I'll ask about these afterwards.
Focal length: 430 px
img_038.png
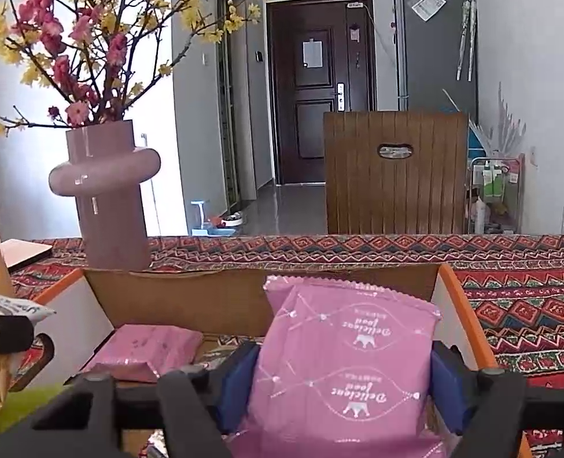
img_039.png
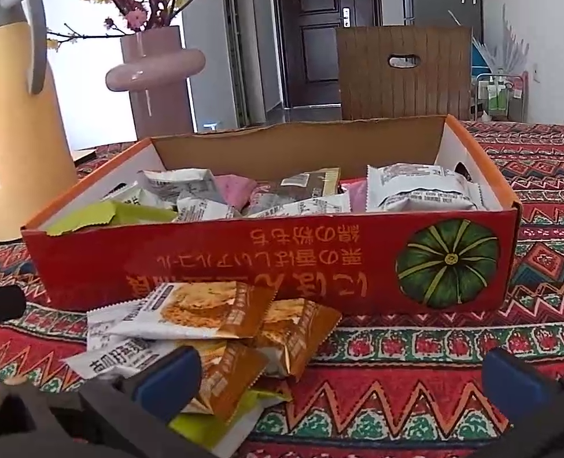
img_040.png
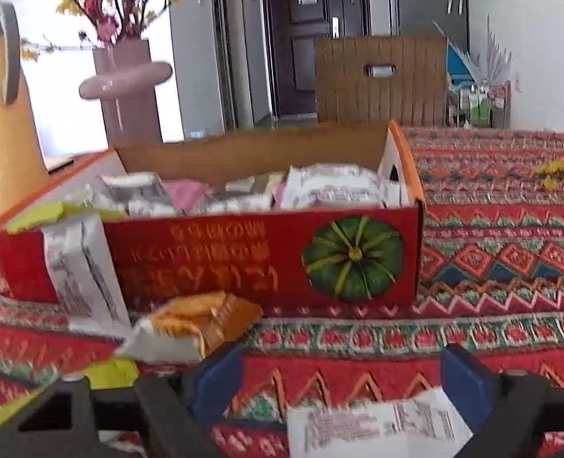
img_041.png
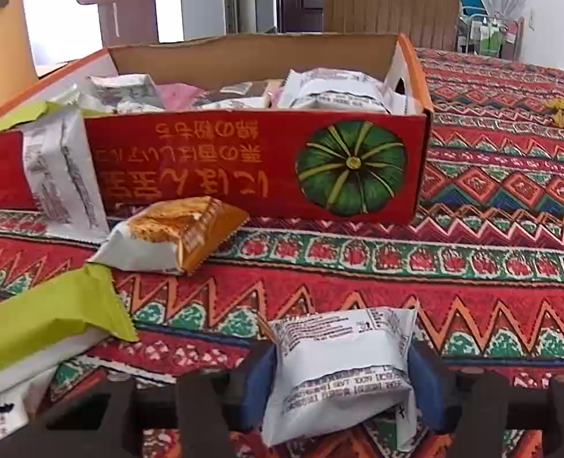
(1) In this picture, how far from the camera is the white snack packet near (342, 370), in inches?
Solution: 4.9 inches, roughly.
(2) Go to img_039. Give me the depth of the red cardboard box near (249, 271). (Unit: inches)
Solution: Looks like 9.6 inches.
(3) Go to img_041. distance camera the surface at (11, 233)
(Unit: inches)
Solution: 10.5 inches.
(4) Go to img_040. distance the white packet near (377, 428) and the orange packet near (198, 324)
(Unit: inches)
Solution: They're about 4.2 inches apart.
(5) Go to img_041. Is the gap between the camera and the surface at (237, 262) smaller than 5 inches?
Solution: no
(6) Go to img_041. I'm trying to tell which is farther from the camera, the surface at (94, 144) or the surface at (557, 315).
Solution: The surface at (94, 144) is farther.
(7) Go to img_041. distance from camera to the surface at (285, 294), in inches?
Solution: Roughly 8.0 inches.
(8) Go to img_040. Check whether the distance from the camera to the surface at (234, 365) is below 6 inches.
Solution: yes
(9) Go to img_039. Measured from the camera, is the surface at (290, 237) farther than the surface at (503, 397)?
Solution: yes
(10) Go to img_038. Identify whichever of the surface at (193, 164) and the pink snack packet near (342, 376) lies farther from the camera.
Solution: The surface at (193, 164) is the more distant one.
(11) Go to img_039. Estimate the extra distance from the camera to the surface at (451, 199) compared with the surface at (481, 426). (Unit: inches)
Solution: By about 2.5 inches.
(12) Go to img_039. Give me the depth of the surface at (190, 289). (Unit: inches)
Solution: 9.2 inches from the camera.
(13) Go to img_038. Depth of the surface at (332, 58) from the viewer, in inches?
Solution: The depth is 176.9 inches.
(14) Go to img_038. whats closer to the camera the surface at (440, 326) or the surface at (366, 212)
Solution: That's the surface at (440, 326).
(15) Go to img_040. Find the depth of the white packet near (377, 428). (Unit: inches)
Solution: The white packet near (377, 428) sits about 6.1 inches away.
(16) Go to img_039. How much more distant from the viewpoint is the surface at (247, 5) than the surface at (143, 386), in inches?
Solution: About 138.6 inches further away.
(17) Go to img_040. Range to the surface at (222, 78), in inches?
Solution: It's 140.5 inches away.
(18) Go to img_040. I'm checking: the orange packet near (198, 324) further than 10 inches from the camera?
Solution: no
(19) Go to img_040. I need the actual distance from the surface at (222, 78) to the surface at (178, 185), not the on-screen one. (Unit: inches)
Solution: Looks like 133.0 inches.
